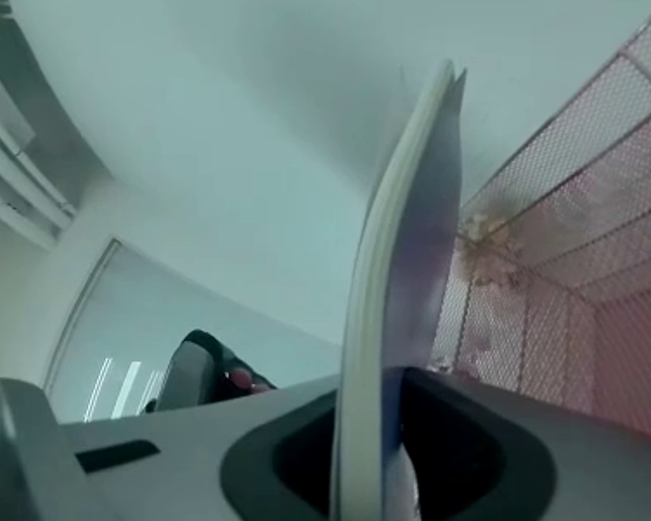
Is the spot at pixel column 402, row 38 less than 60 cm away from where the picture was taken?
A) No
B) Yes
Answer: B) Yes
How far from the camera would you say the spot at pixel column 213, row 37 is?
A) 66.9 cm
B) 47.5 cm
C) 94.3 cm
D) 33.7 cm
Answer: D) 33.7 cm
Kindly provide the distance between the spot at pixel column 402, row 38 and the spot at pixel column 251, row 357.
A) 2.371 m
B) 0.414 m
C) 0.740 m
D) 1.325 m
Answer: D) 1.325 m
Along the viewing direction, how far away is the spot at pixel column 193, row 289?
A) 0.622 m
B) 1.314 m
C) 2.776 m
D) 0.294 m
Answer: B) 1.314 m
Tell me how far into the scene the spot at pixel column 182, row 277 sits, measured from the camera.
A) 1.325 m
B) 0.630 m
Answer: A) 1.325 m
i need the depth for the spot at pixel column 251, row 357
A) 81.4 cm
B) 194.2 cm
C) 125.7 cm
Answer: C) 125.7 cm
